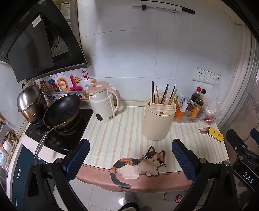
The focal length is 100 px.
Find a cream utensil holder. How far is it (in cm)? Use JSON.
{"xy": [158, 121], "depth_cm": 43.0}
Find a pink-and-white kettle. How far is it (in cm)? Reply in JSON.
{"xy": [104, 103], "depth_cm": 56.0}
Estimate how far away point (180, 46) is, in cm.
42.8
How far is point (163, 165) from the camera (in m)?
0.430
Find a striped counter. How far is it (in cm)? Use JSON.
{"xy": [123, 129], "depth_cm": 60.2}
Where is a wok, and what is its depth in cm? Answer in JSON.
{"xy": [62, 111], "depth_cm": 62.8}
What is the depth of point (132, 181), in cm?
37.9
